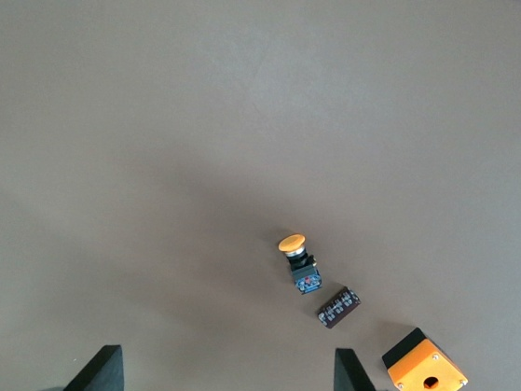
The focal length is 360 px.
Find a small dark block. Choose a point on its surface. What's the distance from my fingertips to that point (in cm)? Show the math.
Where the fingertips would meet: at (232, 356), depth ~ 16.4 cm
Small dark block: at (345, 300), depth ~ 52.0 cm
Ahead = object depth - fingertip depth = 52.0 - 16.4 = 35.6 cm
Right of the fingertips ~ 14.0 cm
Down from the fingertips ~ 4.9 cm
Total distance = sqrt(ahead**2 + right**2 + down**2) = sqrt(35.6**2 + 14.0**2 + 4.9**2) = 38.6 cm
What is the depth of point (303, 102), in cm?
47.2
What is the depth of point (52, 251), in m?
0.54
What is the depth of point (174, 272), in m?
0.54
